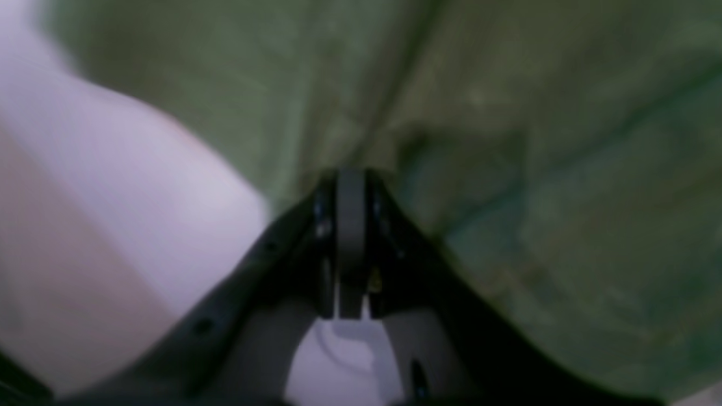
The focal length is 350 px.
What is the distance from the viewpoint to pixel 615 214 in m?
0.115

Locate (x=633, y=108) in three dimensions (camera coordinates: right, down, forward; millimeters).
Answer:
(76, -26, 101)

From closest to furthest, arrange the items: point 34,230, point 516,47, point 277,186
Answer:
point 516,47, point 277,186, point 34,230

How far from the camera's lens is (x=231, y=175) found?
0.464ft

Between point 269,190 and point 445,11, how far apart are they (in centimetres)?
8.6

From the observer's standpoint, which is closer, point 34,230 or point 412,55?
point 412,55

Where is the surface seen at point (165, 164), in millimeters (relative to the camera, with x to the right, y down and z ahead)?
(-85, -17, 150)

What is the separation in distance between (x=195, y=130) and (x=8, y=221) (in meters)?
0.196

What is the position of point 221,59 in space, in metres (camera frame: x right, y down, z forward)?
(-0.048, -0.049, 0.119)

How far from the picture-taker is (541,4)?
92 millimetres

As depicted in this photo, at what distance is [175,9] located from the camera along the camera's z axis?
0.379ft

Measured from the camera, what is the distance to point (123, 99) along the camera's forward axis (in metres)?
0.140

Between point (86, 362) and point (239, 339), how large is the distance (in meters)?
0.341

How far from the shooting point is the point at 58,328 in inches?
11.00

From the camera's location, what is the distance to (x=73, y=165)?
0.172 m

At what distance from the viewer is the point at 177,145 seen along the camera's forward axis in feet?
0.468

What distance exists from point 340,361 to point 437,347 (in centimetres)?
12.8

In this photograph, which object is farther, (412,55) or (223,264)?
(223,264)

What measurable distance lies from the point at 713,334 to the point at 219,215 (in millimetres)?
194

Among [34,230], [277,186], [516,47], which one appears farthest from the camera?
[34,230]

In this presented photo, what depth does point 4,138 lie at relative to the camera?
179 millimetres

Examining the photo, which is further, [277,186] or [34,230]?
[34,230]

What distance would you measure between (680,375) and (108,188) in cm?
26.0
